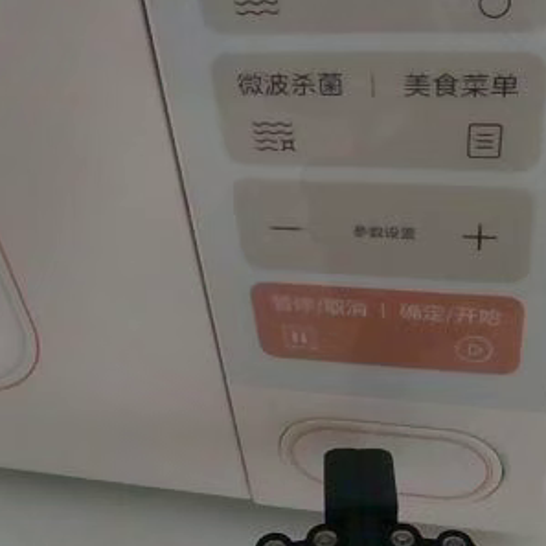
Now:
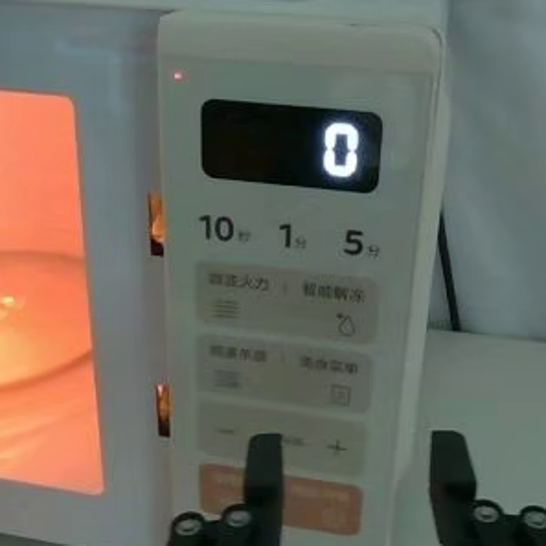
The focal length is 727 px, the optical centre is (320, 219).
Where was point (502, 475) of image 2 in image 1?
out of view
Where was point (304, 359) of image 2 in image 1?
[412, 79]
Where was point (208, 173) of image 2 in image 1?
out of view
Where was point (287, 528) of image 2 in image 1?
[401, 370]
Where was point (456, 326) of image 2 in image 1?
out of view
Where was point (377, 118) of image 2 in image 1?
out of view
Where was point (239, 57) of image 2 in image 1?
out of view
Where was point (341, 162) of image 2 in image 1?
out of view
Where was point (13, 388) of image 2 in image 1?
hidden
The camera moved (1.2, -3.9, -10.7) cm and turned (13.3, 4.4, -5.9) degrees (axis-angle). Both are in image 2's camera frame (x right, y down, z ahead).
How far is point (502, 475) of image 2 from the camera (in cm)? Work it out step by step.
In image 1: out of view, so can't triangulate
Depth by eye ≈ 41.1 cm
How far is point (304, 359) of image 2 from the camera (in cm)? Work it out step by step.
In image 1: (412, 79)
Lens distortion: small
Corrected for the turn = (412, 79) rotated by (-13.3, -4.4, 5.9) degrees = (360, 257)
Parallax in y = 257 - 359 = -102 px
Pixels from centre = 257 - 219 = 38 px
Depth = (focal length · move down - pixels from centre · move ahead) / parallax = (727 · (-3.9) - 38 · (-10.7)) / (-102) = (-2835.3 - (-406.6)) / (-102) = -2428.7 / (-102) = 23.8 cm
